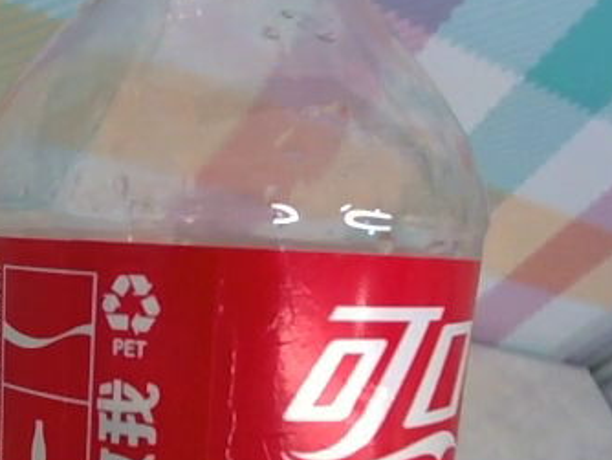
Prompt: How far away does the surface at (482, 372) sit from the point where this was shot?
(1) 236.2 in
(2) 59.4 in
(3) 118.4 in
(4) 29.8 in
Response: 4

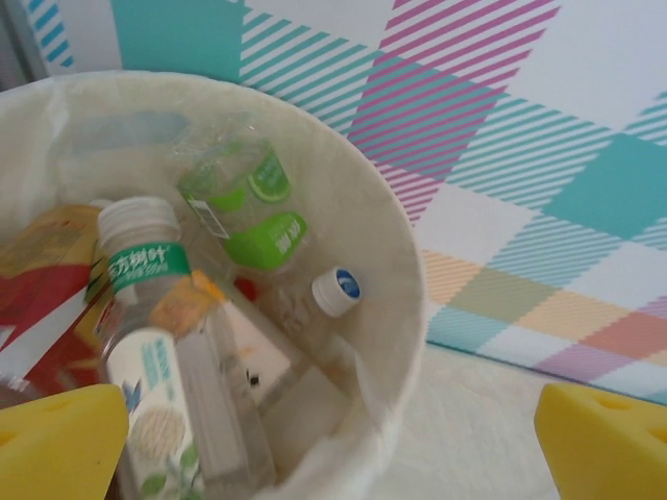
Prompt: How far away does the surface at (657, 274) sit from the point where this was shot?
(1) 15.0 in
(2) 29.4 in
Response: 1

